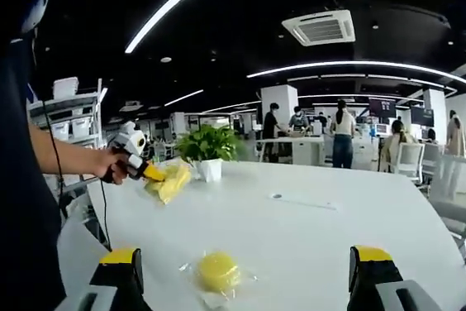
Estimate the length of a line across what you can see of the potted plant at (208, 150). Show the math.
Actual span ~ 29.3 cm
Edge pixels: (193, 165), (230, 129)
Apparent span = sqrt((230 - 193)**2 + (165 - 129)**2) = 52 px
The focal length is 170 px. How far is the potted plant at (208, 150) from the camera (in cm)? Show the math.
Depth = focal length * actual span / apparent span = 170 * 29.3 / 52 = 95.8 cm
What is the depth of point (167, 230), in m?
0.494
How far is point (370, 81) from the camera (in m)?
3.727
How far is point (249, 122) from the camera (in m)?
5.676
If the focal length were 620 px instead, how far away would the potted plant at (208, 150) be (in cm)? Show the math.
Depth = focal length * actual span / apparent span = 620 * 29.3 / 52 = 349.3 cm
